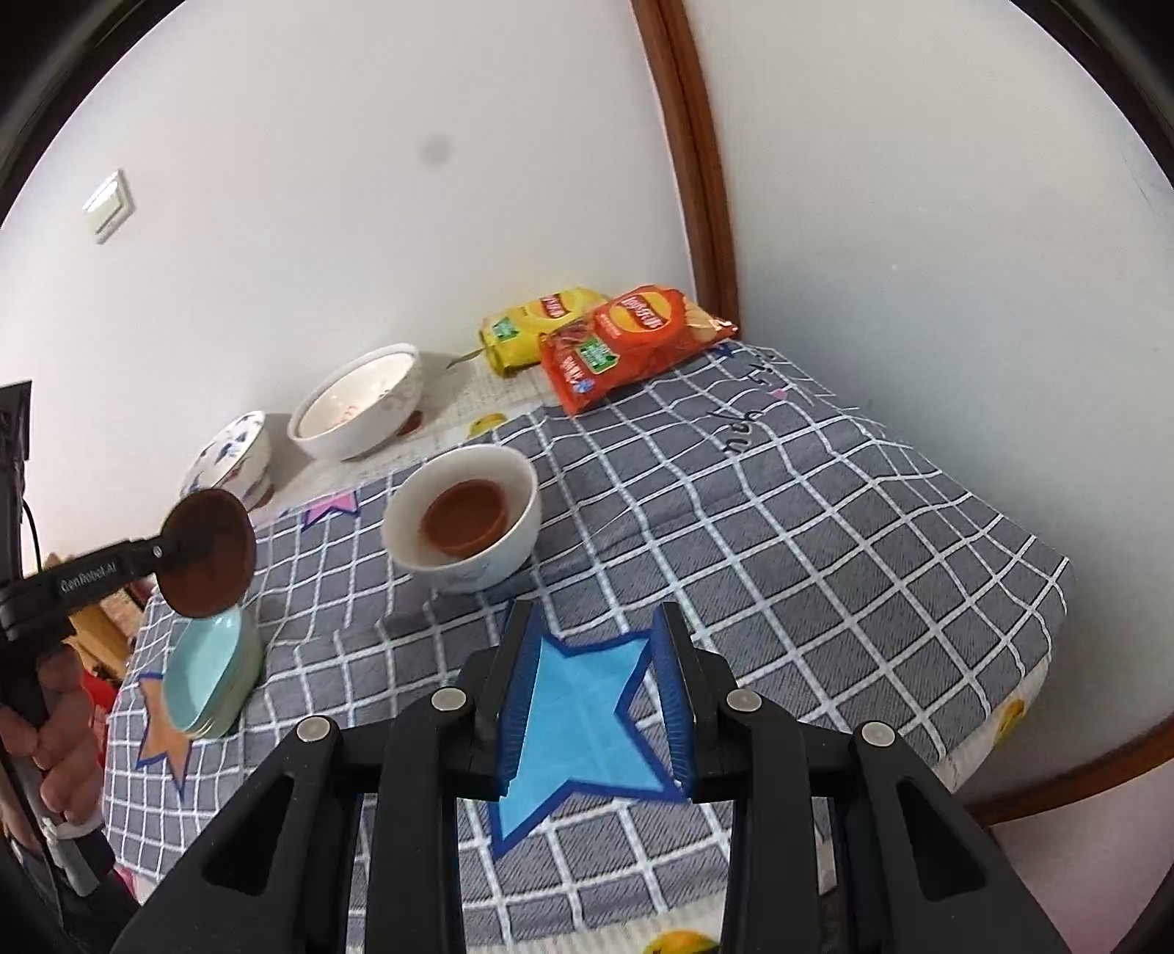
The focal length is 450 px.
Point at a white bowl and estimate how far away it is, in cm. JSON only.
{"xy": [486, 461], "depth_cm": 35.5}
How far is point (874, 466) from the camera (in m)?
0.310
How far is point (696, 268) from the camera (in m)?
0.644
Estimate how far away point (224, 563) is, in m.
0.173
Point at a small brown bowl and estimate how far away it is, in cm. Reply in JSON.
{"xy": [462, 521], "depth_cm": 33.7}
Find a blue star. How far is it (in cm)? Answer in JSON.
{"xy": [585, 743], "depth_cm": 23.5}
